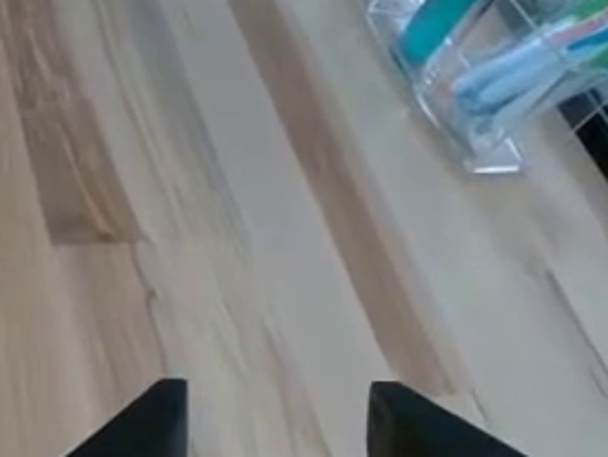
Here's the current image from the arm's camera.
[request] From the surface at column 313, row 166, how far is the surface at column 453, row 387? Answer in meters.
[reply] Approximately 0.12 meters.
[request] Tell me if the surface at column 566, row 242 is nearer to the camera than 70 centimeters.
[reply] Yes.
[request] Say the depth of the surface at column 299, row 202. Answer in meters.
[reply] Maybe 0.36 meters.
